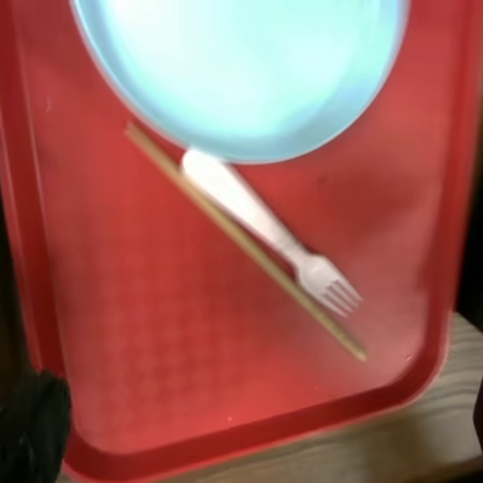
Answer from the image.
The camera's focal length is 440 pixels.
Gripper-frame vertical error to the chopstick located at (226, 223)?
1.4 in down

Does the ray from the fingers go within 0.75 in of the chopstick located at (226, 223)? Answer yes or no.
No

